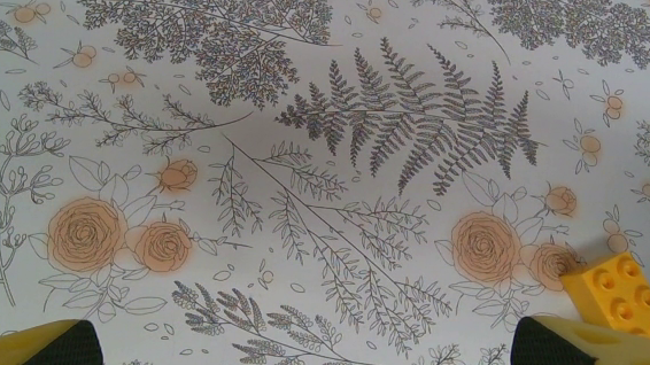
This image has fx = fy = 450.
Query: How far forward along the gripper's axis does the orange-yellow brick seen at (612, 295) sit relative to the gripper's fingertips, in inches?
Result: About 4.2in, forward only.
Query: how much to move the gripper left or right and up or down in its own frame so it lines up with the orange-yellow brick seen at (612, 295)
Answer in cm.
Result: It's 15.9cm to the right and 8.2cm down in the gripper's frame.
